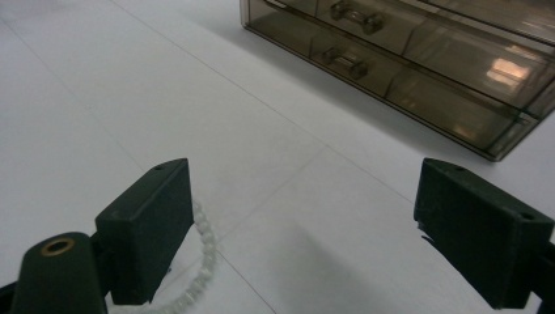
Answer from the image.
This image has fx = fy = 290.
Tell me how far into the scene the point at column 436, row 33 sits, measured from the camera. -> Roughly 16.2 centimeters
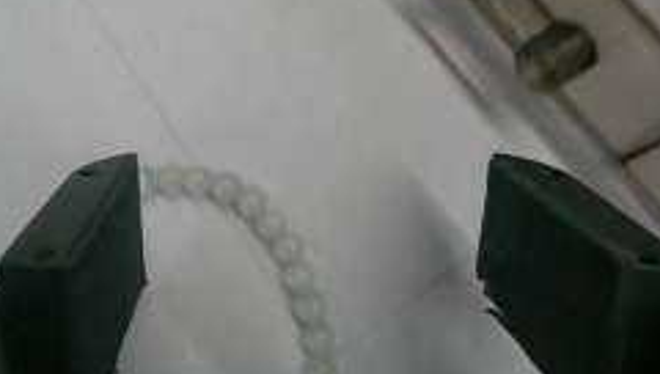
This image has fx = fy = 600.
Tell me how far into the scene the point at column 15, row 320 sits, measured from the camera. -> Roughly 6.2 centimeters
